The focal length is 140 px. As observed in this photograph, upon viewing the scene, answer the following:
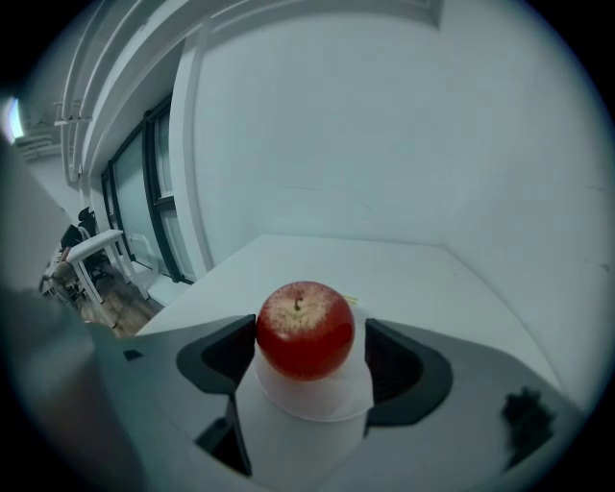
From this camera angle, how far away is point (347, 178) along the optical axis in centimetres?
37.8

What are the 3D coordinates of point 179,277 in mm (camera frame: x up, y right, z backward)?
(-337, -1377, -1219)

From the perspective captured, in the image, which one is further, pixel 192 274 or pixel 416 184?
pixel 192 274

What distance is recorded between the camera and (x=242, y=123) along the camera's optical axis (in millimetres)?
363

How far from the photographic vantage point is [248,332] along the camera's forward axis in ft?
0.244

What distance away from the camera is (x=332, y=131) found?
0.334 m

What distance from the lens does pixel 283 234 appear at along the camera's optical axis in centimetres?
48.8

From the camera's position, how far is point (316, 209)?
1.415 ft

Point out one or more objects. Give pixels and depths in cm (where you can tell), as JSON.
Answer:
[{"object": "table", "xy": [404, 274], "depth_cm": 26.5}, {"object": "small white plate", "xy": [313, 402]}, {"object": "red apple", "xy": [305, 330]}]

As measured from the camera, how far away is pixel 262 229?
1.630 feet

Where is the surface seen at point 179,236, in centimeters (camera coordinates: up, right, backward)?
(7.8, -117.9, -105.8)

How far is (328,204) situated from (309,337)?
0.389 meters

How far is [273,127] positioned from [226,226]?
1.295 feet

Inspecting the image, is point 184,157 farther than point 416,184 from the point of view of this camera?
Yes

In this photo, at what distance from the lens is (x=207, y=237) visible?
576 mm

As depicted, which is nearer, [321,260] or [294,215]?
[321,260]

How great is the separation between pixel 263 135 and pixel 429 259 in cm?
58.5

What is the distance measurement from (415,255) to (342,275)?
224 millimetres
